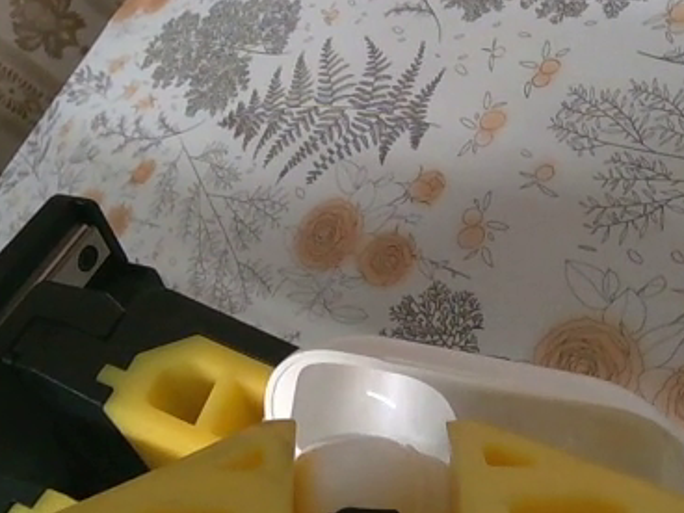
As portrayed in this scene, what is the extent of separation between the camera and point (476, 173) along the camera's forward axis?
332 millimetres

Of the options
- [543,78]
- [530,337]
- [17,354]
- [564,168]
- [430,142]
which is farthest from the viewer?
[430,142]

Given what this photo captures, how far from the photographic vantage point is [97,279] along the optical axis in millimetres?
162

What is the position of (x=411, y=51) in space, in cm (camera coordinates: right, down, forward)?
(3.8, -11.4, 39.2)

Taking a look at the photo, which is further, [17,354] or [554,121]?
[554,121]

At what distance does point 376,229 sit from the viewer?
350 mm

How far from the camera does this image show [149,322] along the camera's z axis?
137 millimetres

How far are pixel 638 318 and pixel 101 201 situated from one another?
360 mm

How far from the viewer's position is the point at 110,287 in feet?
0.539

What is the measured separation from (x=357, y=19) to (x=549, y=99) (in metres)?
0.152

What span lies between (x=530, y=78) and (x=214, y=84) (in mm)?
229

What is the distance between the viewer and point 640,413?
9.6cm

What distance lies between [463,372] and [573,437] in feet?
0.055

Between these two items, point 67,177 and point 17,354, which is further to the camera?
point 67,177

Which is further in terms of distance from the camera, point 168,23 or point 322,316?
point 168,23

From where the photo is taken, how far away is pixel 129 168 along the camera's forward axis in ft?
1.621

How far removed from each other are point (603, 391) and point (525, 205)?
21.9 centimetres

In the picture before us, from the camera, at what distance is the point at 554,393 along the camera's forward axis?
0.099m

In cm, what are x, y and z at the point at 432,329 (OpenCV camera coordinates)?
(3.8, 3.0, 31.0)

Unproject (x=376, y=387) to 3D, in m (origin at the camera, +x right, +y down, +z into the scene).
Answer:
(0.005, 0.018, 0.105)

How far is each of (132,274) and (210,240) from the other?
0.248 meters

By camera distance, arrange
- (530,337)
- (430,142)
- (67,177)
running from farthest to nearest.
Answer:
(67,177)
(430,142)
(530,337)

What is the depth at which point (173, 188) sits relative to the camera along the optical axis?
0.454m
